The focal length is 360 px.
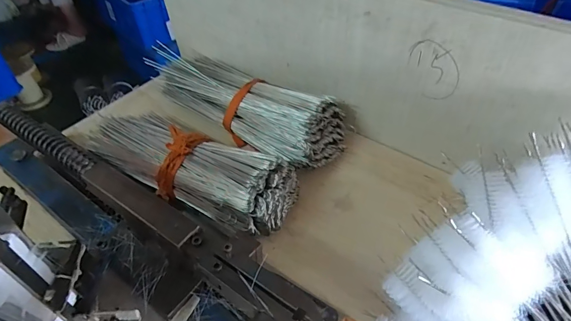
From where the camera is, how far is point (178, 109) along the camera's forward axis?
806 millimetres

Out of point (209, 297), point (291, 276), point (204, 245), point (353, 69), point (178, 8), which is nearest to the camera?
point (204, 245)

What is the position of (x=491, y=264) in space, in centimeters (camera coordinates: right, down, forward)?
(19.5, 9.9, 34.4)

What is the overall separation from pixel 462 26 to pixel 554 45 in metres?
0.10

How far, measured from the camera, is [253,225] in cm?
49.6

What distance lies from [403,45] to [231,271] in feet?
1.27

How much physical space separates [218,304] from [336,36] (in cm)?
42.5

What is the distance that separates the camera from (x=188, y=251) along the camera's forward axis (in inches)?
13.46

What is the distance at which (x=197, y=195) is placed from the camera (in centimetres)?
54.4

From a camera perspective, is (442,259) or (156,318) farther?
(156,318)

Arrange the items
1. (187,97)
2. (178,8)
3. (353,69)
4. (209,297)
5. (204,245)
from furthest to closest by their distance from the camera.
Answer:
(178,8)
(187,97)
(353,69)
(209,297)
(204,245)

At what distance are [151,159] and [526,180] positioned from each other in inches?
19.56

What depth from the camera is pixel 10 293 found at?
0.30m

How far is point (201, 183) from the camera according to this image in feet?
1.75

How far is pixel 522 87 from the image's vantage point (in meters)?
0.45

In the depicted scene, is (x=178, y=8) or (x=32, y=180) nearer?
(x=32, y=180)

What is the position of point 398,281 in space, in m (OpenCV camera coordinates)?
(0.114, 0.123, 0.367)

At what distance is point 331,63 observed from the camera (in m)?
0.62

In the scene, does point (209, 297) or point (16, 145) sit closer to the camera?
point (209, 297)

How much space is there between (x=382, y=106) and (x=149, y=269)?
43.5 cm

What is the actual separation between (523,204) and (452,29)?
9.35 inches

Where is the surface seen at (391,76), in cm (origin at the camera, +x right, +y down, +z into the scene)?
(16.4, -13.0, 56.2)

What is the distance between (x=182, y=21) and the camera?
0.81 m
